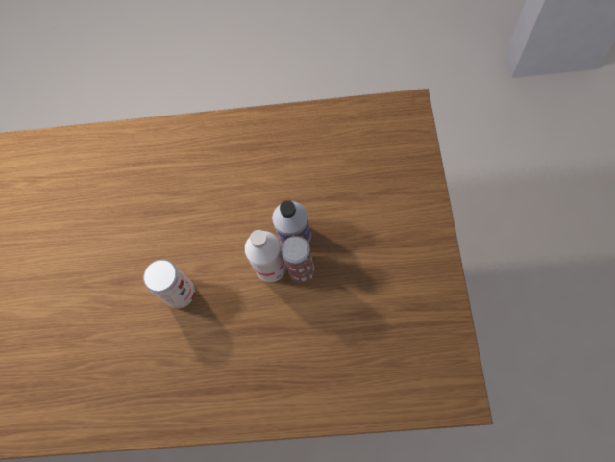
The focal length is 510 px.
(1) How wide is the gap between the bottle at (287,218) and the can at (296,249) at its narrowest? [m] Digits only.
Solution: 0.021
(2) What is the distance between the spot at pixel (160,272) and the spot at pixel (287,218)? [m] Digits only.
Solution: 0.257
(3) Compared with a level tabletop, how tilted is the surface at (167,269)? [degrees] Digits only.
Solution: 1
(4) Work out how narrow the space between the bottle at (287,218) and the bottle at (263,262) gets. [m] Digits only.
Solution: 0.017
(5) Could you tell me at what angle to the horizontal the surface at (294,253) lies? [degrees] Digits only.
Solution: 0
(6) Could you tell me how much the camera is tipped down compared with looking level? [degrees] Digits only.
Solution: 67
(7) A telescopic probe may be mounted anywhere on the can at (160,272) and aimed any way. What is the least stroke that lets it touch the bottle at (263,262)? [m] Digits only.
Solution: 0.130
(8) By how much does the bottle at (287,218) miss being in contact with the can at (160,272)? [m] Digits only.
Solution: 0.200
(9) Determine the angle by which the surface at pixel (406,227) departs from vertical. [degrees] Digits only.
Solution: 90
